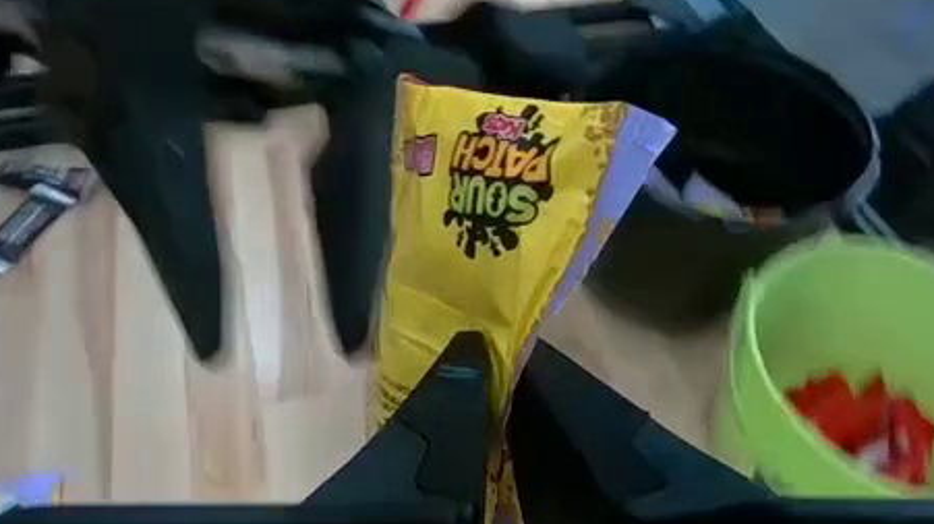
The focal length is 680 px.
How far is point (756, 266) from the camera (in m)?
0.37
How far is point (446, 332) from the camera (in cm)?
10.9
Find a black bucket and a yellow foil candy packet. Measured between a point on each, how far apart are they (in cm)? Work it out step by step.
Black bucket: pixel (777, 135), depth: about 46.4 cm
Yellow foil candy packet: pixel (520, 168), depth: about 9.7 cm
Offset in the image plane: about 22.9 cm
Depth offset = 46.4 - 9.7 = 36.7 cm
Straight-line distance = sqrt(offset in the image plane^2 + depth offset^2) = sqrt(22.9^2 + 36.7^2) = 43.3 cm
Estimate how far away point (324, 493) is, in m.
0.06
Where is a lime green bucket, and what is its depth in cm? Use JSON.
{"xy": [856, 307], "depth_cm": 38.7}
